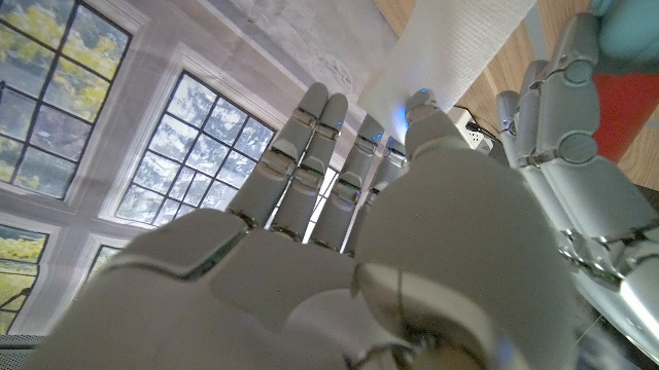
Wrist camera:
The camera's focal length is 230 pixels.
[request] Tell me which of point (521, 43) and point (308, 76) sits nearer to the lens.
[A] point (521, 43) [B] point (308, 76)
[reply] [A]
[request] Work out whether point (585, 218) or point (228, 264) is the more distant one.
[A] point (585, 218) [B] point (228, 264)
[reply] [A]
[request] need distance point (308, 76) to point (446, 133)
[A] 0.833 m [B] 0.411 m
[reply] [B]
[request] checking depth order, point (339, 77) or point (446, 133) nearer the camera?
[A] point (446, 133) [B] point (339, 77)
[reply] [A]
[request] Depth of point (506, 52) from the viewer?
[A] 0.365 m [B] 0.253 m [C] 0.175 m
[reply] [A]
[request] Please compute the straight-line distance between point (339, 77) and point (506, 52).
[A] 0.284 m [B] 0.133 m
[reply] [A]
